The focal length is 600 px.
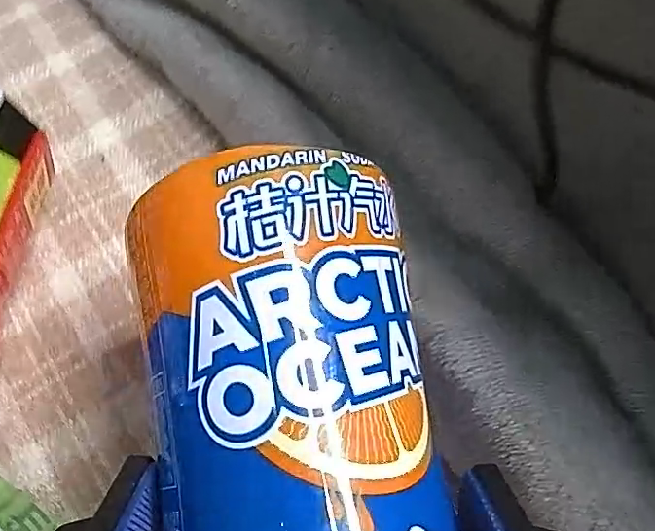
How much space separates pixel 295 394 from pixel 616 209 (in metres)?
0.079

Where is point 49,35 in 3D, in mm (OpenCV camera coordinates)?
(-113, -97, 216)

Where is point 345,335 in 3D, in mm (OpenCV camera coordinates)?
(3, 12, 100)

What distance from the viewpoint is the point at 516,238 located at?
137mm

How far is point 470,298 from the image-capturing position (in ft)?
0.456

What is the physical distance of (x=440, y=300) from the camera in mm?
140

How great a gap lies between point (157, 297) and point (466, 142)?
8.4 centimetres

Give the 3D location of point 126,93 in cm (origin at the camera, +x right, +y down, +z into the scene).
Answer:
(-7.2, -6.4, 20.4)

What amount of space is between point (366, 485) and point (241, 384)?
0.085ft

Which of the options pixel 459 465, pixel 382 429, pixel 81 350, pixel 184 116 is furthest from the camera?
pixel 184 116

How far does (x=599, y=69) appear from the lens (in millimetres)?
104

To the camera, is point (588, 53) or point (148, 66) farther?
point (148, 66)

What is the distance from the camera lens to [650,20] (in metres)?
0.088

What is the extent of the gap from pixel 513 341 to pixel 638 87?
64mm

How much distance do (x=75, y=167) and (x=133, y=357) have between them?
0.071 metres

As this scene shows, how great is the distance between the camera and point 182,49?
18.0cm

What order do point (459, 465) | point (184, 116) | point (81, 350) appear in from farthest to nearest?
point (184, 116) > point (81, 350) > point (459, 465)

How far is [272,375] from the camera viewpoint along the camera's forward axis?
0.095 m

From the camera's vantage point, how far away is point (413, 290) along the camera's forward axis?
14.2 centimetres

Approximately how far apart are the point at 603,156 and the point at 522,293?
0.124 feet

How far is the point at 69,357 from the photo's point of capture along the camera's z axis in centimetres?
16.4

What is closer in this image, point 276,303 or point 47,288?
point 276,303

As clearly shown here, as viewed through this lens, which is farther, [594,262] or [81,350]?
[81,350]
